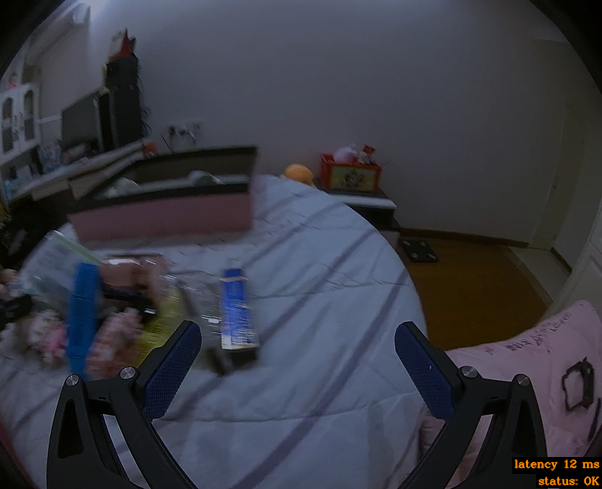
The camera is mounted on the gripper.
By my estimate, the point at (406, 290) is 19.2 cm from the camera.
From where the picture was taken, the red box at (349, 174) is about 120.0 cm away.
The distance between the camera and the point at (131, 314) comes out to 11.2 cm.
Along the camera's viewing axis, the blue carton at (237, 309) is 15.4 cm out.
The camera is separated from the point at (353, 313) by 16.9 cm.
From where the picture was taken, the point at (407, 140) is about 126.9 cm away.
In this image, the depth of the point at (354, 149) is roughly 119.9 cm.
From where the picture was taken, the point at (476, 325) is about 98.5 cm away.
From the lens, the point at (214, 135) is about 121.2 cm away.
